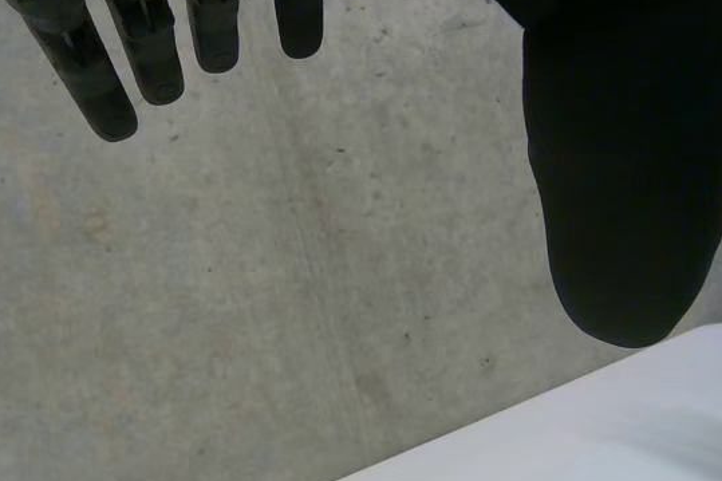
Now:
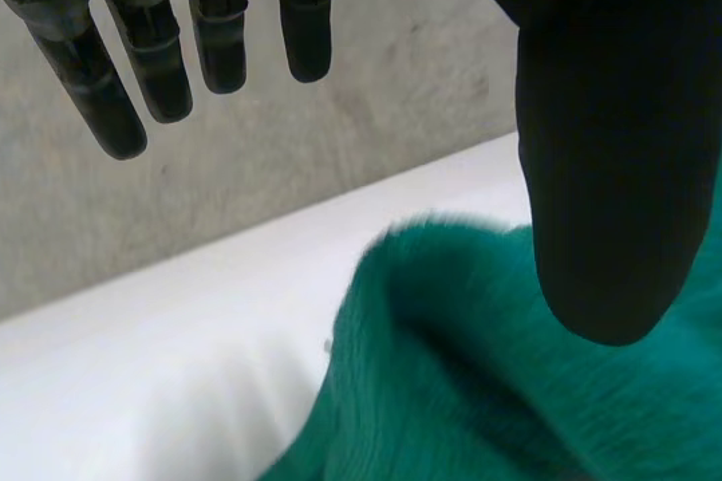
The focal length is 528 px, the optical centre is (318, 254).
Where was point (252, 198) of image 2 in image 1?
[279, 475]
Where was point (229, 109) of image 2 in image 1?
[263, 395]
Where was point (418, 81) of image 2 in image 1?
[431, 362]
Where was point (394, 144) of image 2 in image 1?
[411, 418]
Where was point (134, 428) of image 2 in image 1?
out of view
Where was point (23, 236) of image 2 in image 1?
out of view
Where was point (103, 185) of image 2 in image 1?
[145, 467]
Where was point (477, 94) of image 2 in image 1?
[485, 370]
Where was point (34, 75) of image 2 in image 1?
[98, 373]
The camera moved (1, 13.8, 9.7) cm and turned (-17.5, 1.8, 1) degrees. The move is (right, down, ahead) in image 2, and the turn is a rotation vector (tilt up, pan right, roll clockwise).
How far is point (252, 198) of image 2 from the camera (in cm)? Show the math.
Match in image 1: (279, 475)
Lens distortion: small
With the camera's turn undone = (279, 475) rotated by (17.5, -1.8, -1) degrees = (268, 303)
Shift in y = 303 - 198 = 105 px
Pixels from centre = 303 - 254 = 49 px
Depth = (focal length * move down - pixels from centre * move ahead) / shift = (528 * 13.8 - 49 * 9.7) / 105 = (7286.4 - 475.3) / 105 = 6811.1 / 105 = 64.9 cm
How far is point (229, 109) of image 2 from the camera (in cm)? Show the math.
Match in image 1: (263, 395)
Lens distortion: small
With the camera's turn undone = (263, 395) rotated by (17.5, -1.8, -1) degrees = (249, 232)
Shift in y = 232 - 109 = 123 px
Pixels from centre = 232 - 254 = -22 px
Depth = (focal length * move down - pixels from centre * move ahead) / shift = (528 * 13.8 - (-22) * 9.7) / 123 = (7286.4 - (-213.4)) / 123 = 7499.8 / 123 = 61.0 cm
